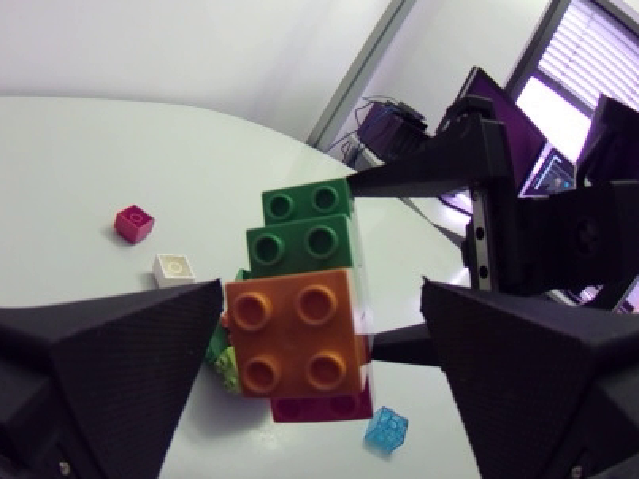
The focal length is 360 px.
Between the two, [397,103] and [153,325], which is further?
[397,103]

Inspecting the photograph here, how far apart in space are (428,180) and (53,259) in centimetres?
31.1

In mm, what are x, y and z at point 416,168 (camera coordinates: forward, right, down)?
(151, 42, -30)

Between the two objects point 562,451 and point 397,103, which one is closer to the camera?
point 562,451

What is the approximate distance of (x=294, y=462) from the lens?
0.24 m

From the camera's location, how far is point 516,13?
1.62 m

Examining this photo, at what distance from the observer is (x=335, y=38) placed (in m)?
1.12

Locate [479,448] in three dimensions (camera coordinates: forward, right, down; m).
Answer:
(0.074, 0.040, 0.054)

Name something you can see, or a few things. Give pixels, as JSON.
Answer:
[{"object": "orange brick", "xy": [297, 332]}]

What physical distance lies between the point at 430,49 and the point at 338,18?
110.1 centimetres

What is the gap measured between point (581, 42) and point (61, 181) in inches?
106.73

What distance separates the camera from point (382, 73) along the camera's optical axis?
178.5 cm

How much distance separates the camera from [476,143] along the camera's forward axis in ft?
0.48

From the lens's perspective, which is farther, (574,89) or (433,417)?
(574,89)

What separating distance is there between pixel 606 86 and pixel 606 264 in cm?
258.6

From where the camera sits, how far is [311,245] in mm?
107

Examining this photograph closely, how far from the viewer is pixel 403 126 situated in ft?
4.62

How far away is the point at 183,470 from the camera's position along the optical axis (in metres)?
0.19
